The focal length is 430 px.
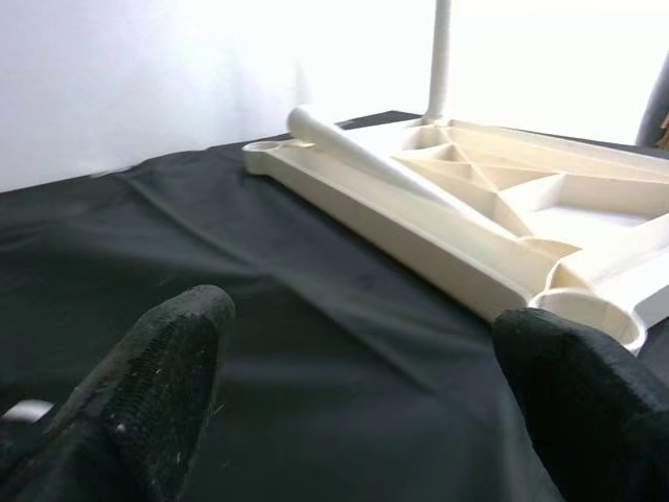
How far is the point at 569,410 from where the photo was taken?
7.3 centimetres

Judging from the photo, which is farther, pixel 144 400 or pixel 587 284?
pixel 587 284

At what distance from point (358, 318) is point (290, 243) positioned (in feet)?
0.431

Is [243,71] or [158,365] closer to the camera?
[158,365]

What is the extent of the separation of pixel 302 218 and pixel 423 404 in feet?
0.851

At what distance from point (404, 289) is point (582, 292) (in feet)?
0.440

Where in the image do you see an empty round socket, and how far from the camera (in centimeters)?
[584,312], 20.3 centimeters

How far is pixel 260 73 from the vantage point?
0.724 meters

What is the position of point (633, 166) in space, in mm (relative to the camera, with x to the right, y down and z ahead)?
(285, -81, 408)

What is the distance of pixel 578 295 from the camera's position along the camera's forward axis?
20.6 cm

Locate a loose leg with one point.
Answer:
(365, 158)

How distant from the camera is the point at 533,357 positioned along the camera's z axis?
8.4 cm

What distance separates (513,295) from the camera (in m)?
0.234

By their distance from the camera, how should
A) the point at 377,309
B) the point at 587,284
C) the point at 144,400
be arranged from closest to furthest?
1. the point at 144,400
2. the point at 587,284
3. the point at 377,309

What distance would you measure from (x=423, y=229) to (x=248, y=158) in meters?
0.314

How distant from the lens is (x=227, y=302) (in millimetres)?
98

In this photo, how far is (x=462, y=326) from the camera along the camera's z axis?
0.277 m

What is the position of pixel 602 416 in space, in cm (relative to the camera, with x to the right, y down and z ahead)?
(4.1, 2.6, 6.5)

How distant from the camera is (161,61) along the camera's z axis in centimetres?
62.7
